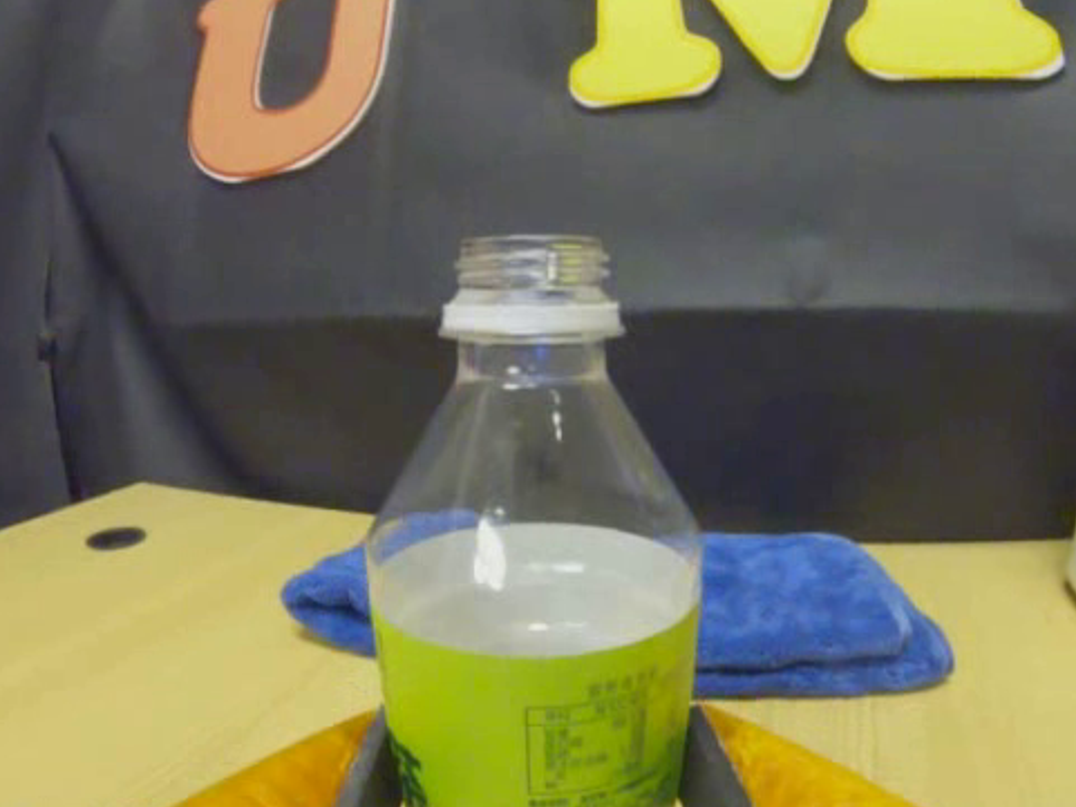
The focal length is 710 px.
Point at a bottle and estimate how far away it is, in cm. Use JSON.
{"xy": [531, 539], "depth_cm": 10.4}
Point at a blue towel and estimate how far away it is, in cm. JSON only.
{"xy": [808, 629], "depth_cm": 32.5}
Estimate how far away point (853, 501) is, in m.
0.470
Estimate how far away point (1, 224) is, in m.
0.745
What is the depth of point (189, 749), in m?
0.266
